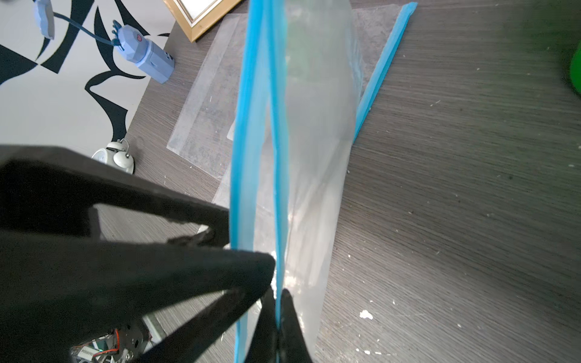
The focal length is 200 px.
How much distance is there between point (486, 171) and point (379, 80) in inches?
4.99

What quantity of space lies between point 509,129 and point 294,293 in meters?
0.234

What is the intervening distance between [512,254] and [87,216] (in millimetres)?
256

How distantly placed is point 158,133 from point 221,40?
212mm

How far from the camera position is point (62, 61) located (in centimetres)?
42.8

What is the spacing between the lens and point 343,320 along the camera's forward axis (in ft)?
0.637

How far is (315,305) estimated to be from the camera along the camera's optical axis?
0.682 ft

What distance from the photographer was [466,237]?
0.165 meters

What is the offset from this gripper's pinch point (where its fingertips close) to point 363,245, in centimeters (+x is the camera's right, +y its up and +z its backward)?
(8.2, -0.6, -10.4)

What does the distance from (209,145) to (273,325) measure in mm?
306

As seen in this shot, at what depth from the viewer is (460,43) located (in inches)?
7.68

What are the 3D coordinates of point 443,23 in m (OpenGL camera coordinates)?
(0.166, 0.151, -0.206)

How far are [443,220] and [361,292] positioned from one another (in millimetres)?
93

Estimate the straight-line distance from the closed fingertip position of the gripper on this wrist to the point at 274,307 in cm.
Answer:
1.8

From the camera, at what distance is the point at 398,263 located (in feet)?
0.599

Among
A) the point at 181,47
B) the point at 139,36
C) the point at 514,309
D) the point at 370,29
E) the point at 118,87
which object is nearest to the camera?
the point at 514,309

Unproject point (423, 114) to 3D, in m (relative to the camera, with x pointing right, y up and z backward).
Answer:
(0.140, 0.062, -0.197)

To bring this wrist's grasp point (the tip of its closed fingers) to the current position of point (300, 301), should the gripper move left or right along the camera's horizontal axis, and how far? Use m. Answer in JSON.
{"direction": "right", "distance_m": 0.021}

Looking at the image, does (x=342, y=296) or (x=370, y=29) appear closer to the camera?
(x=342, y=296)

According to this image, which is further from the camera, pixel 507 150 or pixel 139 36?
pixel 139 36

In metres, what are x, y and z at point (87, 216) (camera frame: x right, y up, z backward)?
(-0.067, -0.011, -0.071)

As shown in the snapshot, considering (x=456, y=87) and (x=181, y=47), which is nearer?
(x=456, y=87)

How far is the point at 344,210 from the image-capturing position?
0.703ft

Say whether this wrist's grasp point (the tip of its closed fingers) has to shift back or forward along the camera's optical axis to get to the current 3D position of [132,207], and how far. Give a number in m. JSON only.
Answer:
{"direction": "back", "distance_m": 0.019}

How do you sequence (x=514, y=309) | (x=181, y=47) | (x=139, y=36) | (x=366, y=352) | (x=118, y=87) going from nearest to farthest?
(x=514, y=309) < (x=366, y=352) < (x=139, y=36) < (x=181, y=47) < (x=118, y=87)

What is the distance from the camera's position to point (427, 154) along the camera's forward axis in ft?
0.619

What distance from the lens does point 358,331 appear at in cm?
18.7
